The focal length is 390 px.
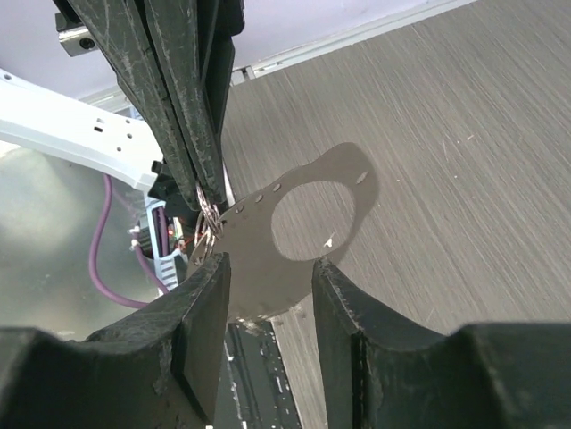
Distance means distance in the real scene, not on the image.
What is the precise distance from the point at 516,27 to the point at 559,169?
0.868 feet

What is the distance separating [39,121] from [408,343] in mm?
393

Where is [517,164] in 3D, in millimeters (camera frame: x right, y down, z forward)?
(301, -64, 505)

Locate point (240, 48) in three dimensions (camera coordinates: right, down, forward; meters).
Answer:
(-0.080, -0.292, 0.682)

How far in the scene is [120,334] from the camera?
7.4 centimetres

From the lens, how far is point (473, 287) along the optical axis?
1.456 ft

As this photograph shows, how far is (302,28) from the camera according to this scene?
68.6cm

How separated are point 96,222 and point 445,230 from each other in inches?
18.92

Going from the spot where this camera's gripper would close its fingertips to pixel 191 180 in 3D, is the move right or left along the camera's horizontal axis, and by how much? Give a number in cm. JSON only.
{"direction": "left", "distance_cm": 2.6}

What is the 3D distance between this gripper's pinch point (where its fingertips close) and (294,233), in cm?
34.5

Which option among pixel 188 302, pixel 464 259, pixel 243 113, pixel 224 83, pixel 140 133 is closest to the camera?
pixel 188 302

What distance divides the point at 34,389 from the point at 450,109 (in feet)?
2.00

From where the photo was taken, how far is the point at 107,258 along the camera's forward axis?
527mm

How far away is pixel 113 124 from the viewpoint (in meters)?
0.38

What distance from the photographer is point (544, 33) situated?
1.961 ft

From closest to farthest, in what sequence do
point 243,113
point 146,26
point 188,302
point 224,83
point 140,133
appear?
point 188,302
point 146,26
point 224,83
point 140,133
point 243,113

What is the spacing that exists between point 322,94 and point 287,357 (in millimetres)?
392

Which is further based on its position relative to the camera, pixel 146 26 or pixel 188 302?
pixel 146 26

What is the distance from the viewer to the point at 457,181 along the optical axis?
0.51 m

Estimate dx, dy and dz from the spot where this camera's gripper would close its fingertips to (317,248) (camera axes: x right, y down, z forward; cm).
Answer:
(4.6, 2.2, 33.7)

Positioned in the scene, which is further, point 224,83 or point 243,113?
point 243,113

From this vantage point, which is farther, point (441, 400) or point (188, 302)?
point (188, 302)

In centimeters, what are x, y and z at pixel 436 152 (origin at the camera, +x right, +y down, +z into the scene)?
(20.6, -8.4, 53.0)

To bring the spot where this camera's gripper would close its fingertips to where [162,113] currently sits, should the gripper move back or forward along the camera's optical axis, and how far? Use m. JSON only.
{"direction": "back", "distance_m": 0.026}

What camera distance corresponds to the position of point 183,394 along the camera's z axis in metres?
0.08

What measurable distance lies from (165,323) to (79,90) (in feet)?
2.35

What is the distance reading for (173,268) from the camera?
50.6 centimetres
